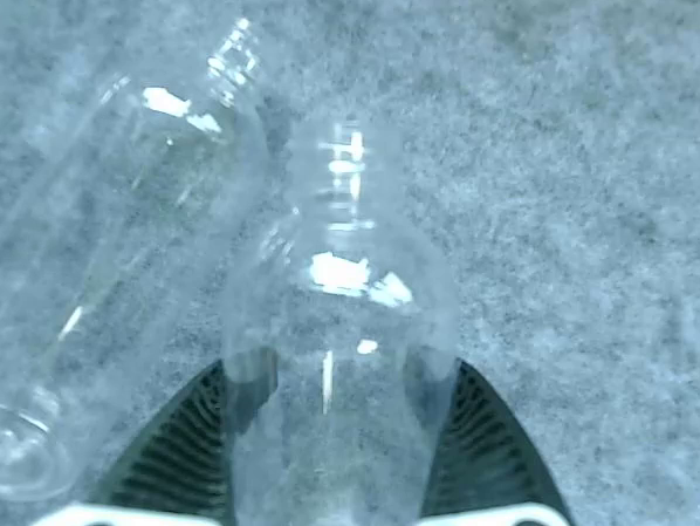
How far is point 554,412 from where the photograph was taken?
0.459 feet

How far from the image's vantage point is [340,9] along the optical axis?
0.146 meters

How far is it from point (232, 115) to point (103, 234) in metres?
0.046

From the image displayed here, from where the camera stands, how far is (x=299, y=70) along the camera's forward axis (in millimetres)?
145

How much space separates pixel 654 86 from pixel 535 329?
3.06 inches

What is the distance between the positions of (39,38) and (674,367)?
0.632 feet

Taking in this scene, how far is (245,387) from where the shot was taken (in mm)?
114

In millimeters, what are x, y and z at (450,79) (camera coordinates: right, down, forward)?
(28, -51, 146)

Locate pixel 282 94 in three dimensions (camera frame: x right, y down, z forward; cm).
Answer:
(-1.8, -4.6, 14.4)

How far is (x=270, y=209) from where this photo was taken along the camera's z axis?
0.138 meters

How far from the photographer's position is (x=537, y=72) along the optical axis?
0.148 m

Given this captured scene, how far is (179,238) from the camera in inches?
5.51

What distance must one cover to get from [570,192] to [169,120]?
11.1cm

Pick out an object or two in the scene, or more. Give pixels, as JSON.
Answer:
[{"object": "clear bottle", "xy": [341, 282]}]

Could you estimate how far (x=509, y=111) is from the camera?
0.480 ft
